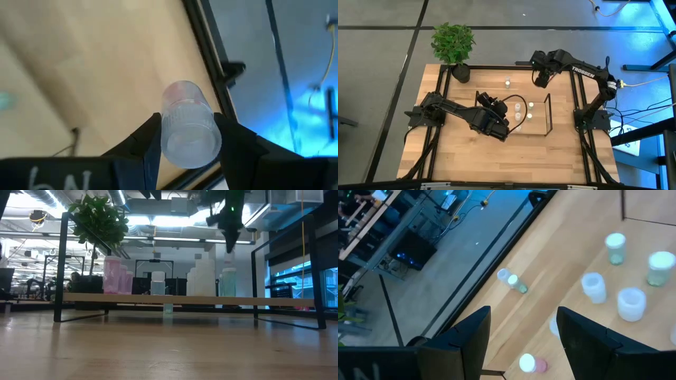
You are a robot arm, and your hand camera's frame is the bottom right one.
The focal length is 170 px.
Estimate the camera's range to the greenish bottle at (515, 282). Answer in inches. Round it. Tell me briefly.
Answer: Maybe 16in.
